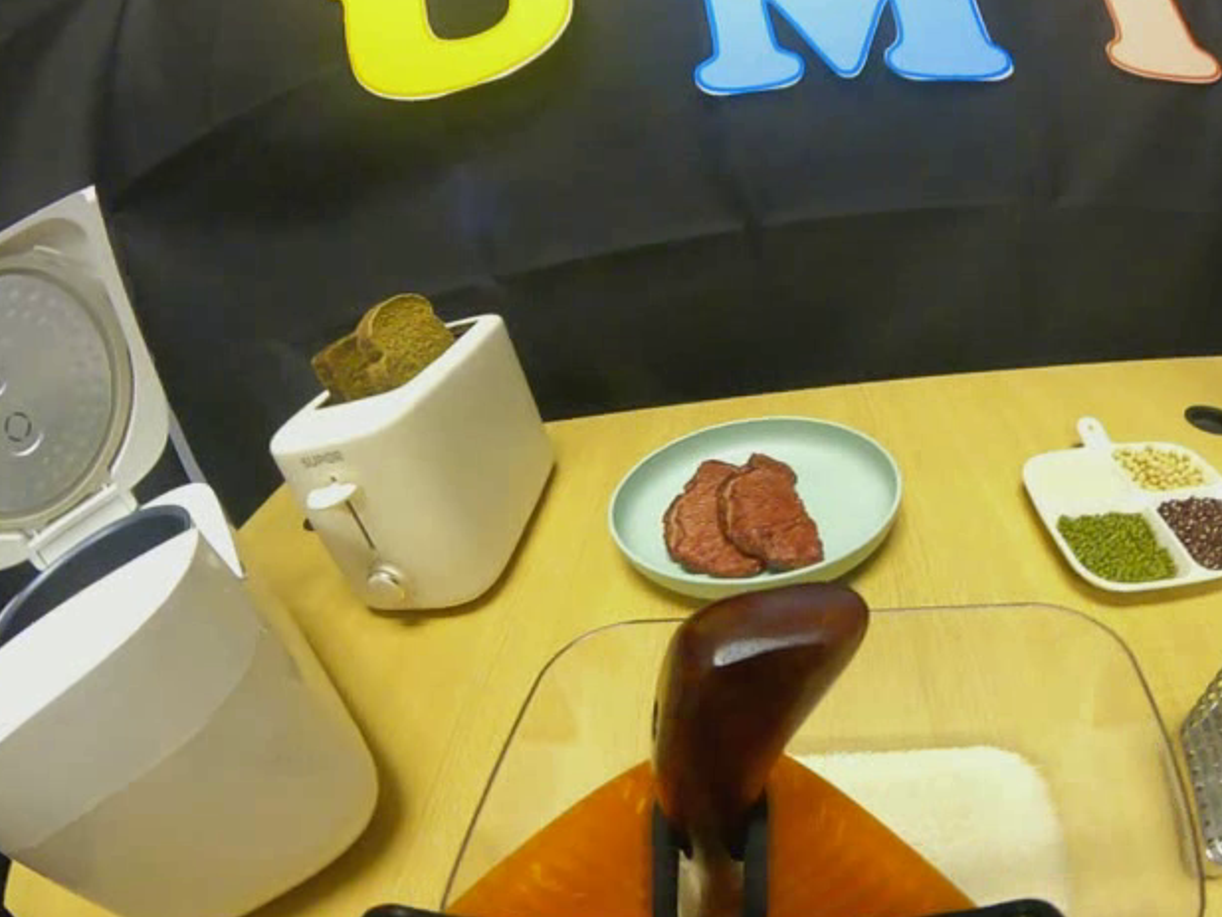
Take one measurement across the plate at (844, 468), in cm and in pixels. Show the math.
Actual size ≈ 21.6 cm
Opposite edges: (610, 529), (899, 480)
Size in the image = √((899 - 610)² + (529 - 480)²) = 293 px
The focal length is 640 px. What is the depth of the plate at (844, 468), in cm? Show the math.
Distance = focal length · actual size / size in the image = 640 · 21.6 / 293 = 47.2 cm
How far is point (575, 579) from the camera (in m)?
0.452
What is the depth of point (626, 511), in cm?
48.3
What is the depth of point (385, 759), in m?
0.322
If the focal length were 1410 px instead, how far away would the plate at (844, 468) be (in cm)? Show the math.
Distance = focal length · actual size / size in the image = 1410 · 21.6 / 293 = 103.9 cm
